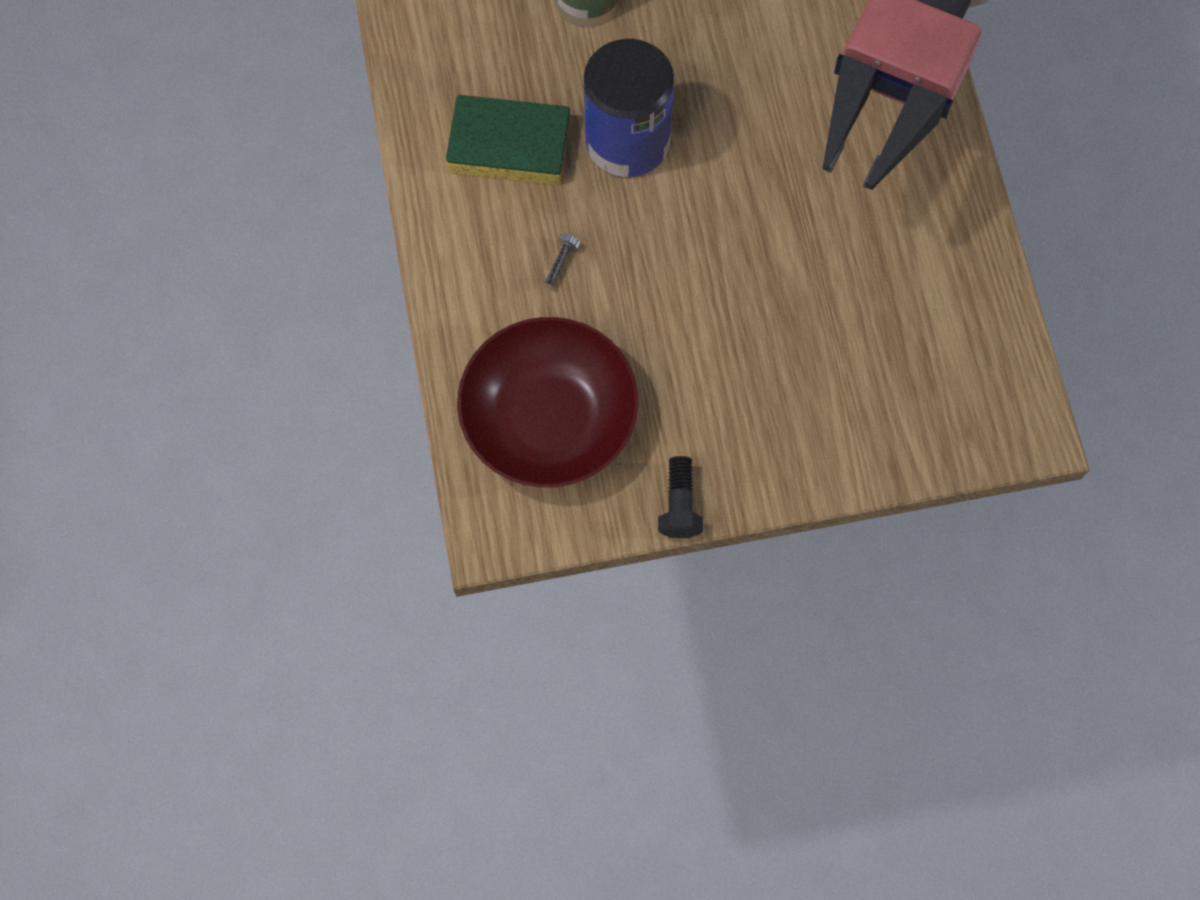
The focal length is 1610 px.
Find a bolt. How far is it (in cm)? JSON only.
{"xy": [680, 502], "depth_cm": 128.6}
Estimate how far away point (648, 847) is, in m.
2.002
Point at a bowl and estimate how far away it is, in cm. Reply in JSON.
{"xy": [547, 402], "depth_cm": 133.6}
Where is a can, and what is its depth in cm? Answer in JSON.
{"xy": [628, 107], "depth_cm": 130.1}
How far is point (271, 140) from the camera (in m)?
2.311
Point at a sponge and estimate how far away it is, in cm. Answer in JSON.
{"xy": [508, 139], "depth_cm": 138.8}
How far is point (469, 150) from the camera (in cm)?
138.5
